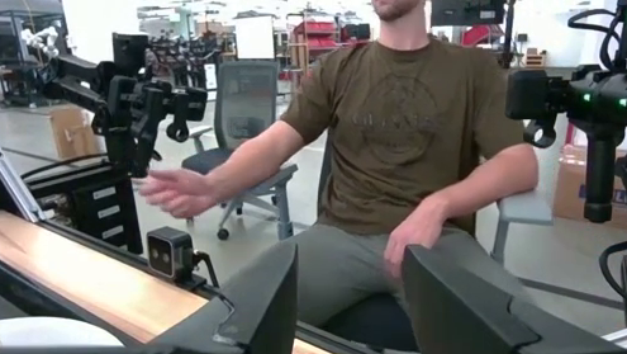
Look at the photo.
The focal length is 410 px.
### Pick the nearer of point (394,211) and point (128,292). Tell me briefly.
Point (128,292) is the nearer one.

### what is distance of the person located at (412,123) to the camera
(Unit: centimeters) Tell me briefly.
Roughly 76.2cm.

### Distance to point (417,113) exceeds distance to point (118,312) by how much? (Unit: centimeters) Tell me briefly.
My estimate is 35.5cm.

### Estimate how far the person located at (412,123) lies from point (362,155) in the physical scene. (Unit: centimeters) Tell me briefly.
That's roughly 11.3cm.

